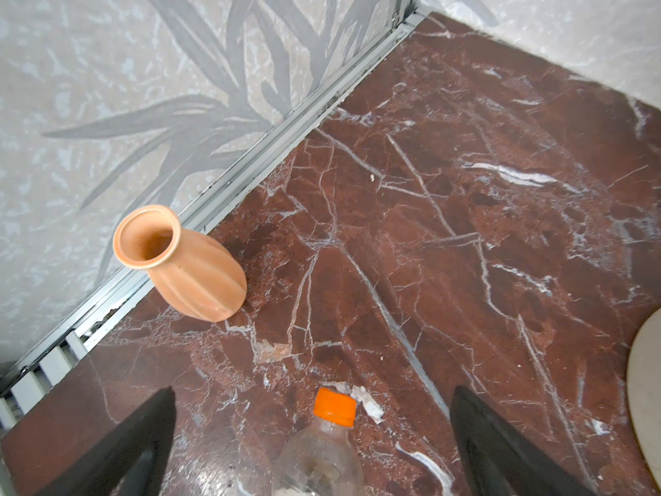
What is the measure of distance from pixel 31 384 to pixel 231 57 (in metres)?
0.372

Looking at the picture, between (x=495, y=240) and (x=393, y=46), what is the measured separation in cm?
29.6

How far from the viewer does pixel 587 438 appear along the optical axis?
0.236 m

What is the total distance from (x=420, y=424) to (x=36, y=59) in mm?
386

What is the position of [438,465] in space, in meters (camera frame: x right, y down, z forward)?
(0.084, 0.160, 0.226)

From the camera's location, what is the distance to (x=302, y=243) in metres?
0.292

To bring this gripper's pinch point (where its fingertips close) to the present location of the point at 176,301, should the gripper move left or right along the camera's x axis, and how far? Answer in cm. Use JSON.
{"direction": "left", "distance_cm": 10.3}

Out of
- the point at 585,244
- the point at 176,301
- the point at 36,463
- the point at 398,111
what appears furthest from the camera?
the point at 398,111

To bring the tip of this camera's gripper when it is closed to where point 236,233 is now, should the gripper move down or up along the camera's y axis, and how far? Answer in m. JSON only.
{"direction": "up", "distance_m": 0.065}

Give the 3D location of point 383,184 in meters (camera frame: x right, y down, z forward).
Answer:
(0.059, -0.067, 0.320)

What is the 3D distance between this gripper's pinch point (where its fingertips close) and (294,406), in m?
0.165

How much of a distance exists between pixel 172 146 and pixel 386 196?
245mm

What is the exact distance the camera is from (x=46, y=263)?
259 mm

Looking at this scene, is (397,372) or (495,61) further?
(495,61)

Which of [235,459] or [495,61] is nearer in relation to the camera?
[235,459]

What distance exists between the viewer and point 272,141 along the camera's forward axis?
1.268 feet

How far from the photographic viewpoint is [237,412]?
0.234 m

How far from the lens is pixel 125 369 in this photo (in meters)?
0.244

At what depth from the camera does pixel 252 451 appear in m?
0.225

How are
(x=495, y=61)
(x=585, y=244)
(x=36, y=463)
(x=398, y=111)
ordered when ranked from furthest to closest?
(x=495, y=61) → (x=398, y=111) → (x=585, y=244) → (x=36, y=463)

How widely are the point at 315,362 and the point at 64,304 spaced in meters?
0.297

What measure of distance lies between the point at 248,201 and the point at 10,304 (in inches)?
9.95

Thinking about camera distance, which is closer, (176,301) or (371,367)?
(176,301)

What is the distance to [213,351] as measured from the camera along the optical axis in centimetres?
25.1

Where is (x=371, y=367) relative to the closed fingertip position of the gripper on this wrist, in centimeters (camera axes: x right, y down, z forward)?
(4.3, 4.9, 15.6)

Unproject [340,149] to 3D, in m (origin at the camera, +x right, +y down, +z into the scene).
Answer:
(0.010, -0.112, 0.338)

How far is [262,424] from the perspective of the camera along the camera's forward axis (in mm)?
232
